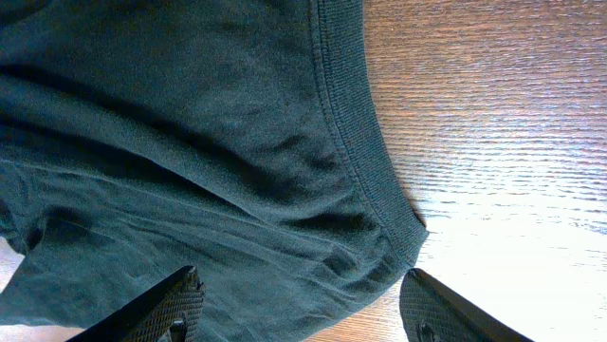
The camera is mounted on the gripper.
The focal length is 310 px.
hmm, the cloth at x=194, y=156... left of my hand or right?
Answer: Left.
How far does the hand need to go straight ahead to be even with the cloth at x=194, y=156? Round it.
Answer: Approx. 9 centimetres.
